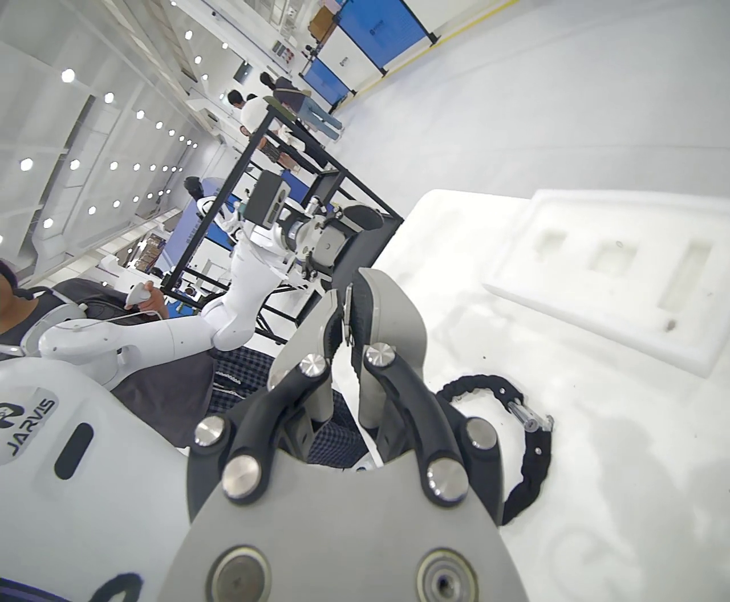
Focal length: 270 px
> How far is the point at (390, 153) from where the picture was taken in metres?
2.81
> How far is the point at (337, 459) from where the picture was taken in metres?
1.00
> How far is the point at (455, 61) from where the picture was taken in metres?
2.63
> How far is the point at (136, 438) from where the picture was taken in metres?
0.35
> How far is the point at (498, 175) from where the picture was taken in metres?
1.52
> How far is the point at (529, 166) from where the picture was taken in metres?
1.38
> At what distance from the camera does the point at (535, 329) appear in metres?
0.41
